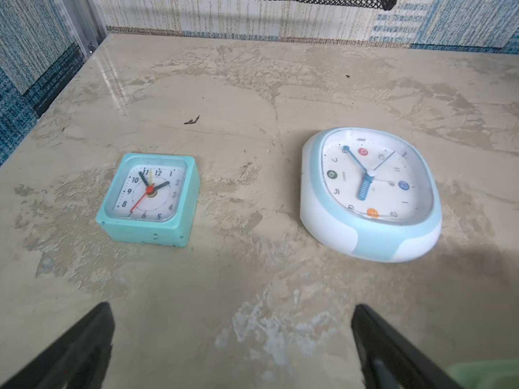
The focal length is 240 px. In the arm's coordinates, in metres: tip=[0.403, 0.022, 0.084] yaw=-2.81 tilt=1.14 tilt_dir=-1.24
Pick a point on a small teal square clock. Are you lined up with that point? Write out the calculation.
Small teal square clock: pixel (150, 200)
Going straight down, the gripper lands at: (236, 339)
Gap right in the picture: about -0.059 m
Gap up in the picture: about 0.074 m
Picture right, in the arm's axes = (cos(yaw), sin(yaw)) = (cos(-2.81), sin(-2.81)) = (-0.946, -0.326)
Picture up, in the arm's axes = (-sin(yaw), cos(yaw)) = (0.326, -0.946)
Move = gap right * picture right + gap up * picture up = -0.059 * (-0.946, -0.326) + 0.074 * (0.326, -0.946) = (0.080, -0.051) m
Target = tip + move = (0.403, 0.022) + (0.080, -0.051) = (0.483, -0.029) m
Length of the move = sqrt(0.080^2 + (-0.051)^2) = 0.095 m
Lined up (within 0.02 m)? 0.095 >= 0.02, so no
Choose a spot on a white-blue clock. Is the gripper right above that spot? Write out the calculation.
White-blue clock: pixel (370, 205)
Going straight down, the gripper lands at: (236, 339)
Gap right in the picture: about 0.091 m
Gap up in the picture: about 0.068 m
Picture right, in the arm's axes = (cos(yaw), sin(yaw)) = (cos(-2.81), sin(-2.81)) = (-0.946, -0.326)
Picture up, in the arm's axes = (-sin(yaw), cos(yaw)) = (0.326, -0.946)
Move = gap right * picture right + gap up * picture up = 0.091 * (-0.946, -0.326) + 0.068 * (0.326, -0.946) = (-0.064, -0.094) m
Target = tip + move = (0.403, 0.022) + (-0.064, -0.094) = (0.339, -0.072) m
Length of the move = sqrt((-0.064)^2 + (-0.094)^2) = 0.114 m
Lined up (within 0.02 m)? 0.114 >= 0.02, so no
